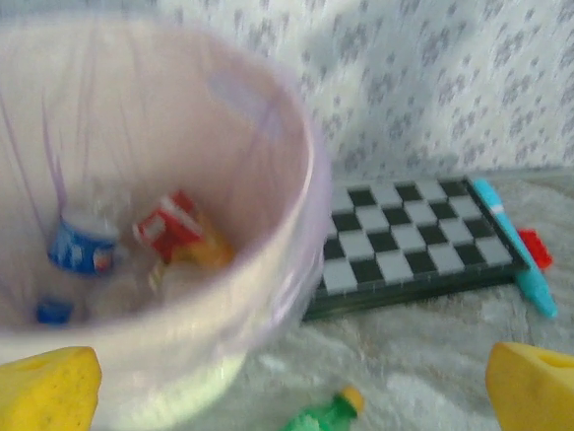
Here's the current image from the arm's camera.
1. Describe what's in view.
A pale lined bin with a few bits of trash inside sits next to a black-and-white checkered board, with a turquoise pen-like item and a green object nearby, against a patterned wall.
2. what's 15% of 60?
It's 9
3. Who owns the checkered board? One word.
Unknown
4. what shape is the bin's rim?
The bin's rim is round.
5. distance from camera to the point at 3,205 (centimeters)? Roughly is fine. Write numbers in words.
Thirty-two centimetres.
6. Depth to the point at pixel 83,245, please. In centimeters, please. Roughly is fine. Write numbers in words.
Thirty-six centimetres.
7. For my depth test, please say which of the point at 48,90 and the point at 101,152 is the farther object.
The point at 101,152.
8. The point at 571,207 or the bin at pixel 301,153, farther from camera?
The point at 571,207.
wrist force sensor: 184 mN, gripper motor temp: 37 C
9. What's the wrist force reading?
184 mN
